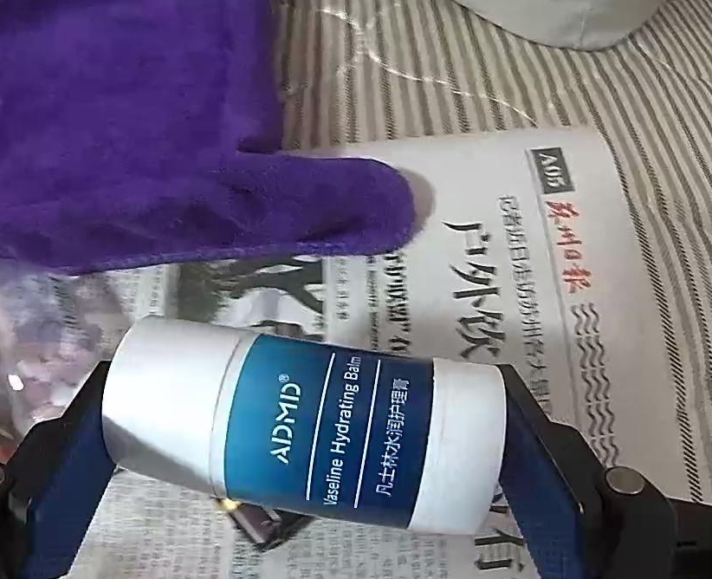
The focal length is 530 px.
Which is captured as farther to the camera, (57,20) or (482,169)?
(57,20)

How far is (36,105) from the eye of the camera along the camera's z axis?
0.790 feet

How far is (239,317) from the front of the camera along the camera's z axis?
0.608 ft

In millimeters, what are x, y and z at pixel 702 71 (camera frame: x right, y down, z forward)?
(195, -112, 231)

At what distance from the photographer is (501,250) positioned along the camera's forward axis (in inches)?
7.14

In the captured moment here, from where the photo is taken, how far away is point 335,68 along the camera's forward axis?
240 millimetres

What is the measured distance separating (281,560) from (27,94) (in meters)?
0.272

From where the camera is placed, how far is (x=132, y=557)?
0.481ft

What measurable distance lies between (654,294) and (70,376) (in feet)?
0.715

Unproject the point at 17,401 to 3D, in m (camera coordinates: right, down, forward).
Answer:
(-0.120, 0.044, 0.162)

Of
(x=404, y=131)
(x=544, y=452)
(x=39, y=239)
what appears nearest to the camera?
(x=544, y=452)

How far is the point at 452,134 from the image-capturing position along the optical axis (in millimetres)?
208

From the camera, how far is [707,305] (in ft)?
0.567

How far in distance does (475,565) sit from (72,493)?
0.115m

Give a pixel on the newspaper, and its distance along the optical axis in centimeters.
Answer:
(554, 265), 17.7 centimeters

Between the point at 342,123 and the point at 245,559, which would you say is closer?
the point at 245,559

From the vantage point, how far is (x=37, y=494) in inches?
2.68

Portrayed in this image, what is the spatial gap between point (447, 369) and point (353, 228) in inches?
3.61
